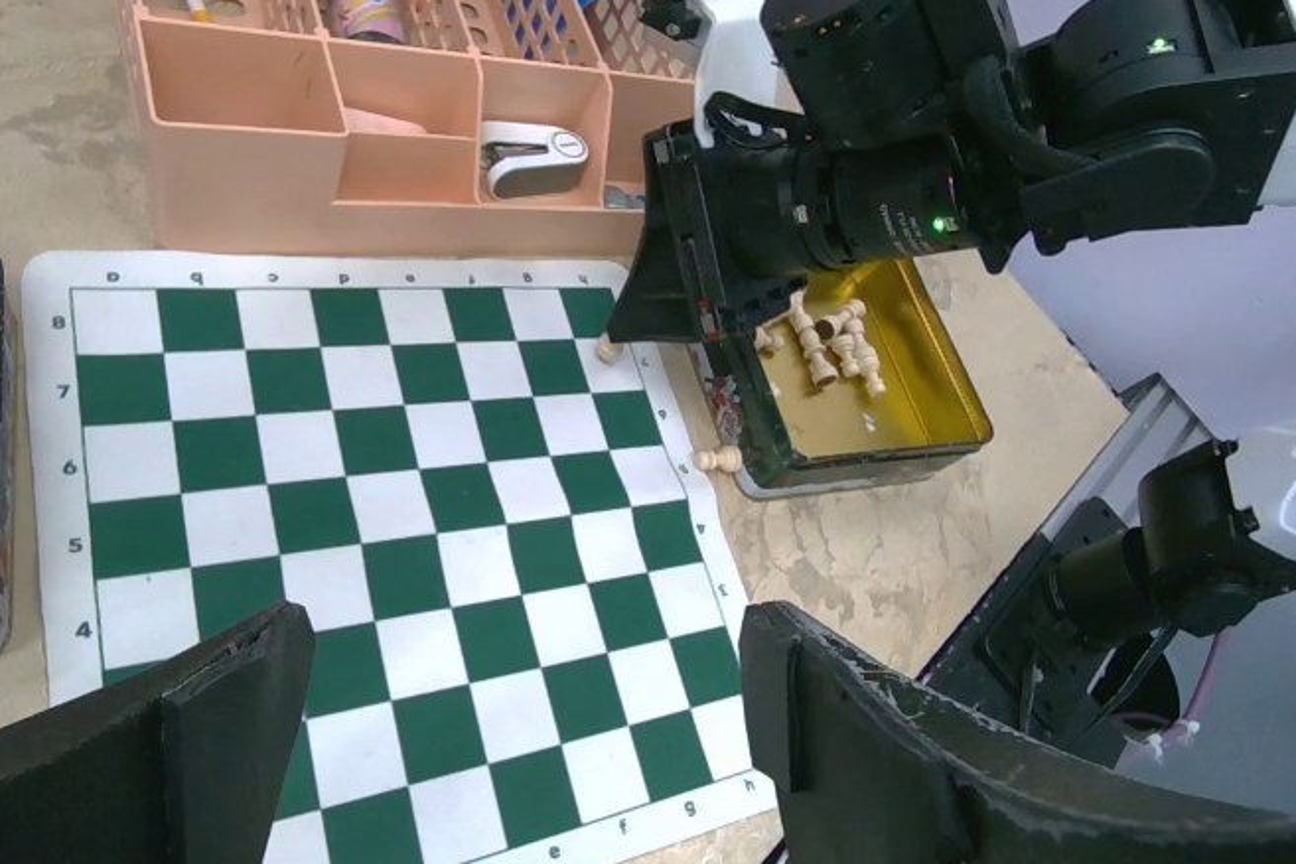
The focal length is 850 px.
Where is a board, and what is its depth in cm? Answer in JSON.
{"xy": [344, 434], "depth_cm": 42.1}
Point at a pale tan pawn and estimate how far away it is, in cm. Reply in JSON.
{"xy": [717, 460], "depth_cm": 50.1}
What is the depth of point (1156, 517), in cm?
48.1
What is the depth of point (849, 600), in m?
0.504
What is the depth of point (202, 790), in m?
0.104
